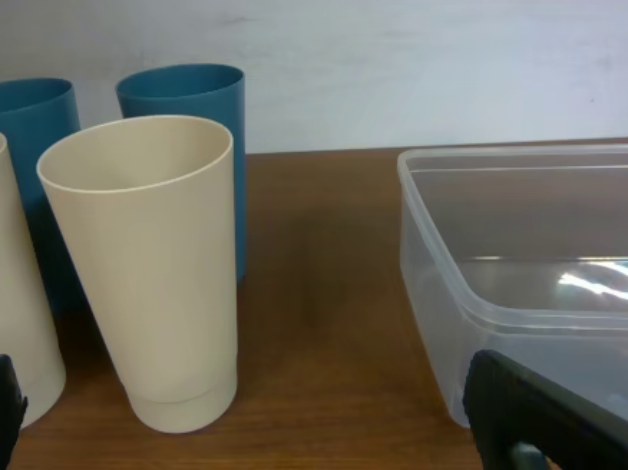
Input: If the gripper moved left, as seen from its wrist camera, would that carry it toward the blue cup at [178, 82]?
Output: yes
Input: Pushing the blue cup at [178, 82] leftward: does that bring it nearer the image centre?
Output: no
